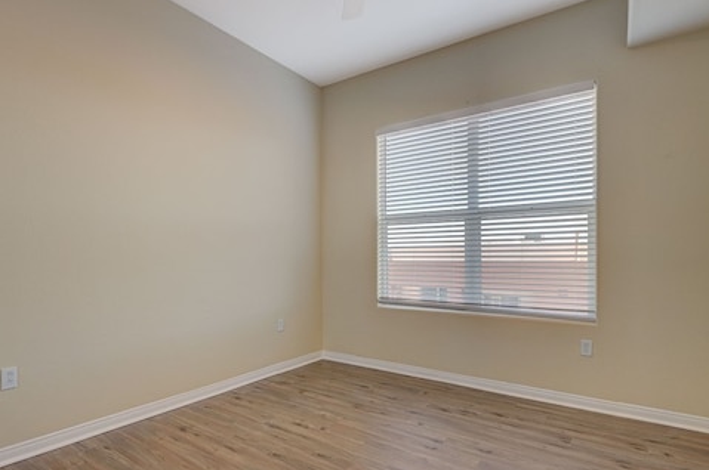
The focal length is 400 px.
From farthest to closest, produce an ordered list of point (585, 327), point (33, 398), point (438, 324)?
point (438, 324), point (585, 327), point (33, 398)

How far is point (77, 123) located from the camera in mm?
2160

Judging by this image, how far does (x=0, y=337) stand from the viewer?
1.79 m

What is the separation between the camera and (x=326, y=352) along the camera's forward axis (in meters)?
4.04

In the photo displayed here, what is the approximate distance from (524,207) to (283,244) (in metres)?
2.00

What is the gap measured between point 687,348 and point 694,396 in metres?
0.29

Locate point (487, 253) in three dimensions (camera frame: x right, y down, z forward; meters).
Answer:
(1.03, 0.16, 3.30)

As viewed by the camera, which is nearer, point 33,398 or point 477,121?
point 33,398

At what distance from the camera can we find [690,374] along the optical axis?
2620 mm

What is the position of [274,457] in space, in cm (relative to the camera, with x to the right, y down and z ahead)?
(-43, 118, 200)

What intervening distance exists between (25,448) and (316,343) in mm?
2518

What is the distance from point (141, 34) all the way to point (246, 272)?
185 cm

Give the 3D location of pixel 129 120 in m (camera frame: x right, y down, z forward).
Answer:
(-1.44, -0.73, 2.43)

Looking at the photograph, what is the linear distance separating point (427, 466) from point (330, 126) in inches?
125

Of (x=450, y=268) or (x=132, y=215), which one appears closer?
(x=132, y=215)

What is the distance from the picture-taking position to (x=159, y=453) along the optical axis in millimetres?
1981

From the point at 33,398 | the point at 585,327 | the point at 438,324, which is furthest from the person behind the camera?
the point at 438,324

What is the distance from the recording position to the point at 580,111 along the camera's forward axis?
9.88ft

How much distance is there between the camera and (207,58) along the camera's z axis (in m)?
2.98

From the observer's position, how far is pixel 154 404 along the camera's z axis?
8.16 feet

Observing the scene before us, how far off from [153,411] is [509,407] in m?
2.44

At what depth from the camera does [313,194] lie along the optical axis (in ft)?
13.2
